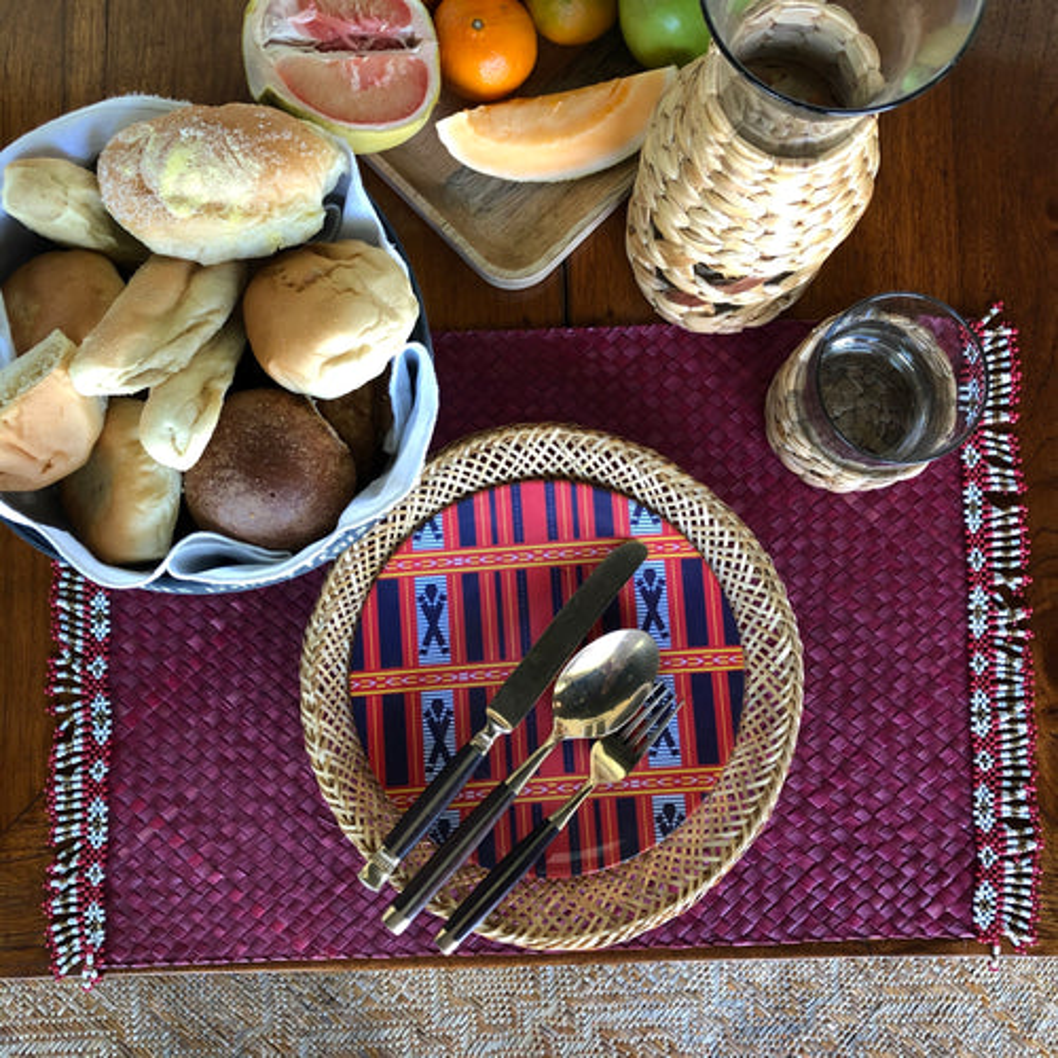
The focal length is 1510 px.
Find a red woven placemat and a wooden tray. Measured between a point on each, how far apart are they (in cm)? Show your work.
Red woven placemat: at (832, 822), depth ≈ 77.0 cm
Wooden tray: at (506, 206), depth ≈ 79.9 cm
Offset in the image plane ≈ 36.2 cm
Depth offset = 79.9 − 77.0 = 2.9 cm
Distance = √(offset in the image plane² + depth offset²) = √(36.2² + 2.9²) = 36.3 cm
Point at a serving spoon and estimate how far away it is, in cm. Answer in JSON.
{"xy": [574, 716], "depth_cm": 74.3}
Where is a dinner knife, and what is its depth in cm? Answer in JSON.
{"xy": [508, 705], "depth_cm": 73.5}
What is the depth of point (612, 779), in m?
0.739
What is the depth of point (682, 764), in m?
0.748
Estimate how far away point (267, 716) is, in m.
0.771
